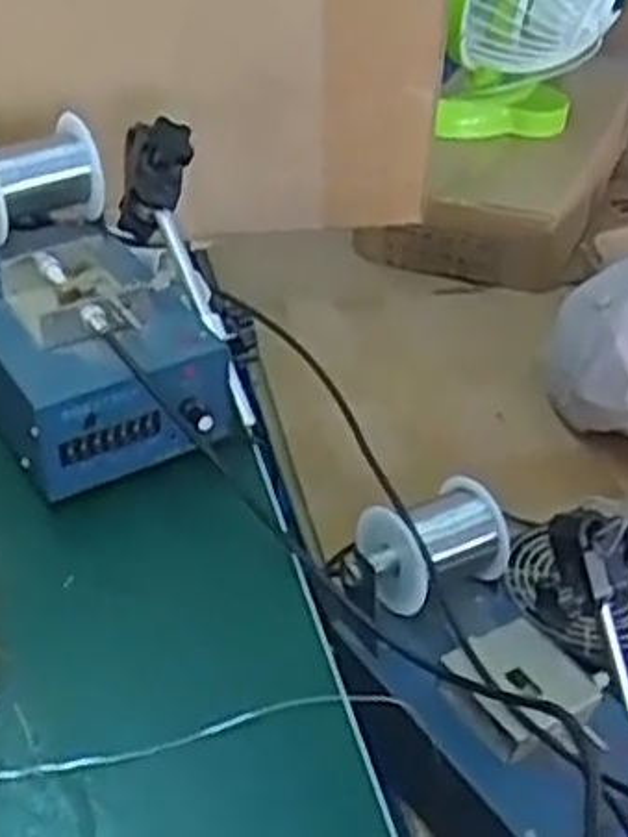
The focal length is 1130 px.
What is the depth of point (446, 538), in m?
0.652
